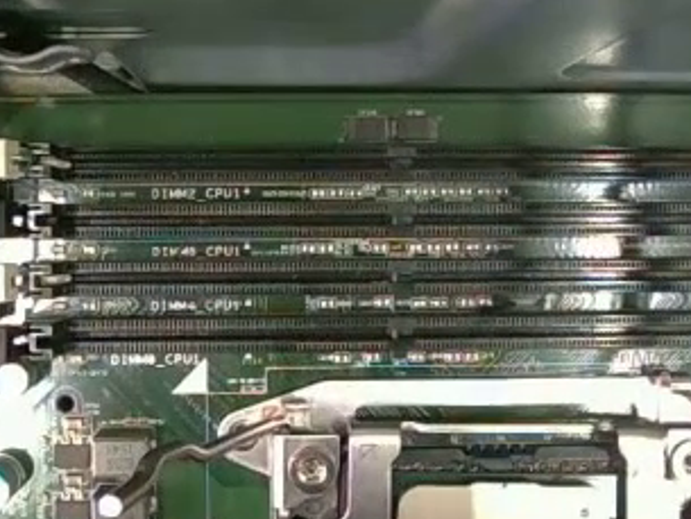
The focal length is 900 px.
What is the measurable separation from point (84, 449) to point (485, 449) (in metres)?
0.074

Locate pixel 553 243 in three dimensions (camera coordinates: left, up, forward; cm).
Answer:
(-3.8, 0.3, 17.0)

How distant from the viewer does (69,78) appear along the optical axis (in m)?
0.158

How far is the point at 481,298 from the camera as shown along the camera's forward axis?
16.9cm

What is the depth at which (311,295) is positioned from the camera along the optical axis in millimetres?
166

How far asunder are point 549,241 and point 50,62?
0.309 ft

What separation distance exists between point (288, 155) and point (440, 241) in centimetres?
3.2

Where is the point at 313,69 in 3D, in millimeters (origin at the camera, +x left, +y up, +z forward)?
(6, 34, 161)

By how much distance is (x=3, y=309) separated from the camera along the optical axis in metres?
0.146

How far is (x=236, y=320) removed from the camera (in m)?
0.165

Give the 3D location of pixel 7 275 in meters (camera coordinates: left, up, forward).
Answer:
(0.055, -0.003, 0.144)

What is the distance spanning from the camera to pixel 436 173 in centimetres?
16.7

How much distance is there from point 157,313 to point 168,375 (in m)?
0.012

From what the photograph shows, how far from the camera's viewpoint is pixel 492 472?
0.544ft

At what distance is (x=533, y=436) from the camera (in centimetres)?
17.0

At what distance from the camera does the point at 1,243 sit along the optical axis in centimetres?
14.7

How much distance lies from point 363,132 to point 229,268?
0.035m

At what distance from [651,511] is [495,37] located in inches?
3.62
